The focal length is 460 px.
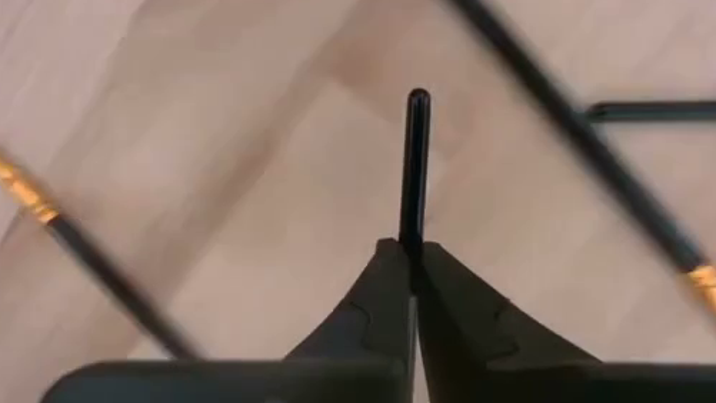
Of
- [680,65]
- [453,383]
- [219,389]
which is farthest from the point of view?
[680,65]

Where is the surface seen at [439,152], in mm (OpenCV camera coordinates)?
(23, -14, 132)

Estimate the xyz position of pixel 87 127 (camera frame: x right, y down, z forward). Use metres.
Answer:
(-0.077, -0.021, 0.134)

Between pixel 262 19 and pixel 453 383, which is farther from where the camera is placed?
pixel 262 19

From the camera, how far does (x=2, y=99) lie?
133 mm

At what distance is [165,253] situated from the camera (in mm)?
142

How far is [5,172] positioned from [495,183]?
0.142 meters

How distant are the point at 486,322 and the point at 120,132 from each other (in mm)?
115

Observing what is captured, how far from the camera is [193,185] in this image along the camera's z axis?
13.6 cm

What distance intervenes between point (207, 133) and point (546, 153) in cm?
9.7

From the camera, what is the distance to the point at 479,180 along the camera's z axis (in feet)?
0.438

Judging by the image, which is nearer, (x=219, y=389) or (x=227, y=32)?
(x=219, y=389)

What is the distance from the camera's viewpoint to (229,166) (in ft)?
0.443

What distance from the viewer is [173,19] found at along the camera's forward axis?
0.415ft

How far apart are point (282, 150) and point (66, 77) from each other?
0.063 meters

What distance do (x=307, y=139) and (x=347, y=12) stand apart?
0.036m

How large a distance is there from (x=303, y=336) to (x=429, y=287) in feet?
0.249

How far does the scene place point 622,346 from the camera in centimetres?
14.4

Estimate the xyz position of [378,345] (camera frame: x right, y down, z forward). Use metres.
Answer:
(0.003, 0.019, 0.060)

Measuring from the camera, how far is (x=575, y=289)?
0.140m

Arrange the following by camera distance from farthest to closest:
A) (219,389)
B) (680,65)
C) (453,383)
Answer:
1. (680,65)
2. (453,383)
3. (219,389)

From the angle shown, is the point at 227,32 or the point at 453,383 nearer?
the point at 453,383

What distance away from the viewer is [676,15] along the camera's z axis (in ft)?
0.399
